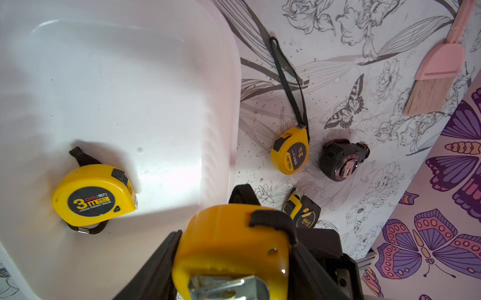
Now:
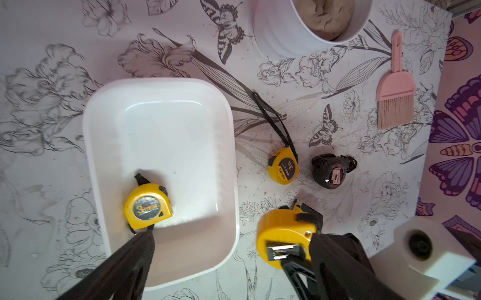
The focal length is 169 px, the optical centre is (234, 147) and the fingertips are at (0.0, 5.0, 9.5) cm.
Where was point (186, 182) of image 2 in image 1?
[157, 163]
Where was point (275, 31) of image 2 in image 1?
out of view
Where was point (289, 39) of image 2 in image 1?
out of view
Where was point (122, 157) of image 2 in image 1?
[42, 118]
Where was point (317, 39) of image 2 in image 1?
out of view
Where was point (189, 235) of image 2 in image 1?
[160, 226]
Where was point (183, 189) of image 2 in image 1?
[153, 173]
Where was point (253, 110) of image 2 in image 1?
[266, 67]
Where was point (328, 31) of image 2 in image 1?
out of view
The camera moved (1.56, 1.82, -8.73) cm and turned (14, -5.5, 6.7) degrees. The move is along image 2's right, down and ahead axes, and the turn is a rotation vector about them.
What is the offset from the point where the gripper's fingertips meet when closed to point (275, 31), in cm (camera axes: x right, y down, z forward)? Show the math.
Same point in image 1: out of view, so can't triangulate
Estimated depth ≈ 21.4 cm
Right of the camera ≈ 5.2 cm
Down from the camera ≈ -13.8 cm
From the fingertips = (right, down, depth) - fingertips = (5.2, -13.8, 21.4) - (0.0, 5.0, 9.5) = (5.2, -18.8, 11.9) cm
Between the fingers? no
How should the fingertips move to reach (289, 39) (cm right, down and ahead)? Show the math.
Same point in image 1: out of view, so can't triangulate
Estimated depth ≈ 20.5 cm
Right of the camera ≈ 6.7 cm
Down from the camera ≈ -12.4 cm
From the fingertips = (right, down, depth) - fingertips = (6.7, -12.4, 20.5) - (0.0, 5.0, 9.5) = (6.7, -17.4, 11.0) cm
Between the fingers? no
